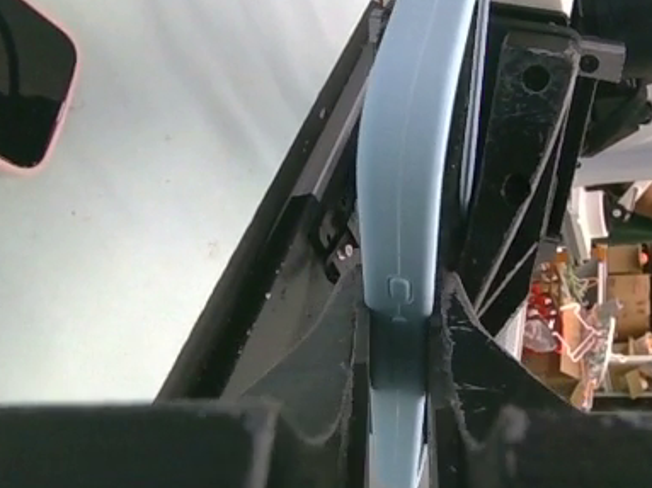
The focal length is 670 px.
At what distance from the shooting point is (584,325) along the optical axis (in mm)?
4035

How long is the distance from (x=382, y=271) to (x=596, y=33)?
0.634 feet

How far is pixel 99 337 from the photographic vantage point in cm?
33.5

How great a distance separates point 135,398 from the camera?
35.2cm

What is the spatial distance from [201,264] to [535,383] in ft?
1.10

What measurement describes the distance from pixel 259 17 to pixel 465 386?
43.5cm

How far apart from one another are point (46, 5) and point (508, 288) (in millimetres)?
247

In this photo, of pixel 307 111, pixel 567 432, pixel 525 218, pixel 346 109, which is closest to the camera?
pixel 567 432

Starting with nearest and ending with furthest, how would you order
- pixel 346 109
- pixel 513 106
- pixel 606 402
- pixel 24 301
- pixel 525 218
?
1. pixel 513 106
2. pixel 525 218
3. pixel 24 301
4. pixel 346 109
5. pixel 606 402

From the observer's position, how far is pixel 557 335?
3.87m

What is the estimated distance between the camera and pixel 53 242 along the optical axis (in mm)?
316

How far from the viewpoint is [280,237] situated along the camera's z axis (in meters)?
0.48

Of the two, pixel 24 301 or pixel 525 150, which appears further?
pixel 24 301

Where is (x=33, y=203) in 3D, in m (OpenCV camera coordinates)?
(-0.127, -0.018, 0.307)

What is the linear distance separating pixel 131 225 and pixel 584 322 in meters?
4.10

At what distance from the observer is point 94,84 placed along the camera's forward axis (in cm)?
34.1

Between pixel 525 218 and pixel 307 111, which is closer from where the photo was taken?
pixel 525 218

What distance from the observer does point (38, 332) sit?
1.006 feet

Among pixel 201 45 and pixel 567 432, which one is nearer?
pixel 567 432

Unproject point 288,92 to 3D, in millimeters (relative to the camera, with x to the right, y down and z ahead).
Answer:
(-27, -114, 502)

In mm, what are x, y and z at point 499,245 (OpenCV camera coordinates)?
(52, 1, 195)

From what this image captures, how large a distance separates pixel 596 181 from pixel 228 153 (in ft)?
0.85

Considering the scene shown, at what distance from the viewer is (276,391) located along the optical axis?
0.08 meters
